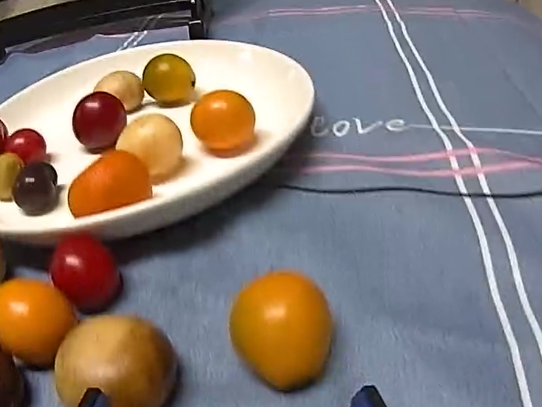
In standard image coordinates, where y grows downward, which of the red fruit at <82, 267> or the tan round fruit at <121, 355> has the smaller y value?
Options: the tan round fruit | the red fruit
the red fruit

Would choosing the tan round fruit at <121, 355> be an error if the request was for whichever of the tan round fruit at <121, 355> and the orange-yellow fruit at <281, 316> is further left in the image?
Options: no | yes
no

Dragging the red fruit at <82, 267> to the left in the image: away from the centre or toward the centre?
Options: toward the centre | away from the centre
away from the centre

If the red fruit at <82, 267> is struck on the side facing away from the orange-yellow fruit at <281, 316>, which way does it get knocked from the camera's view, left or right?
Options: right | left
right

